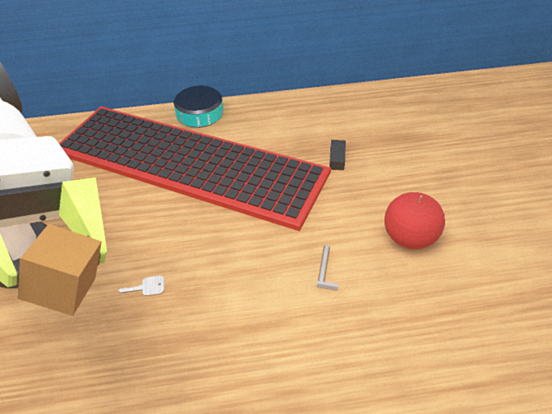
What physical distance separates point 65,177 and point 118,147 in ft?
1.417

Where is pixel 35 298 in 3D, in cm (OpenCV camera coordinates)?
(-15.2, 5.8, 30.4)

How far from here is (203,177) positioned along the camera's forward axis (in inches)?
28.75

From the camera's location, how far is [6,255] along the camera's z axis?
298 millimetres

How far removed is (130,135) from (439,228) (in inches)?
19.73

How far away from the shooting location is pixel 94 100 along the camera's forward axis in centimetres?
113.9

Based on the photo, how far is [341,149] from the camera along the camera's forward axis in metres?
0.770

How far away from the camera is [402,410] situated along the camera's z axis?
50.8 centimetres

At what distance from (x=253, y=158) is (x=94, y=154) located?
254 mm

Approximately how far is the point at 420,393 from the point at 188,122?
1.806 feet

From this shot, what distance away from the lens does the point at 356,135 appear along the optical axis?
2.700ft

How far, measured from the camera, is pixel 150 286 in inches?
24.04

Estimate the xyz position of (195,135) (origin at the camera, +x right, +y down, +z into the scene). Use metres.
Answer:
(-0.133, -0.118, 0.801)

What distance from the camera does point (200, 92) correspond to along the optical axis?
33.68 inches

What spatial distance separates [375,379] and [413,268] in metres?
0.162

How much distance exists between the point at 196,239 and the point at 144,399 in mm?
224

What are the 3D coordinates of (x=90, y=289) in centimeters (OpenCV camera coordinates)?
(-23.5, 10.4, 61.2)

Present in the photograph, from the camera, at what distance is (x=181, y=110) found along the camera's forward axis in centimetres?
82.3
